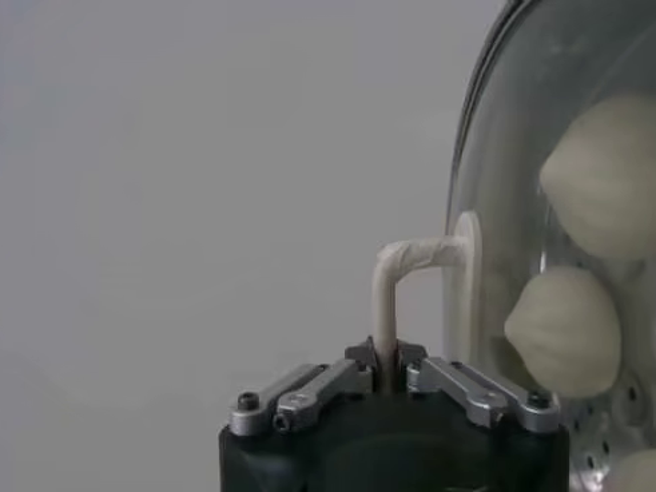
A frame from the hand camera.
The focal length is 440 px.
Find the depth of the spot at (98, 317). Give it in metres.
0.508 m.
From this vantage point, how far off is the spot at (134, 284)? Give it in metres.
0.508 m.
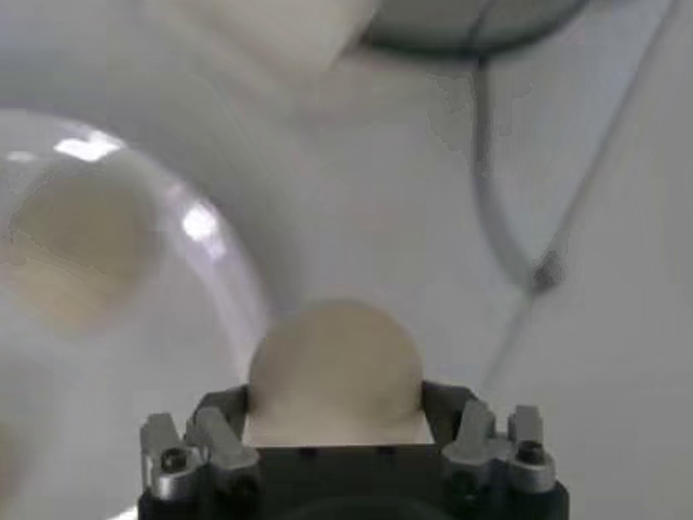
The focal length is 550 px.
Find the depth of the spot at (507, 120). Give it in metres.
0.456 m.
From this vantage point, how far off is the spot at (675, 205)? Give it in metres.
0.511 m.
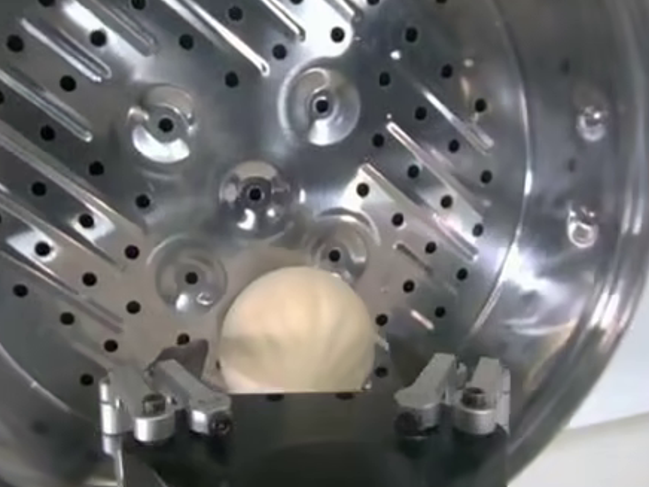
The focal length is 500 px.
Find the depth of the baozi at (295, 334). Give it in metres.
0.240 m.
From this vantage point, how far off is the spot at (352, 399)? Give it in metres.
0.166 m.
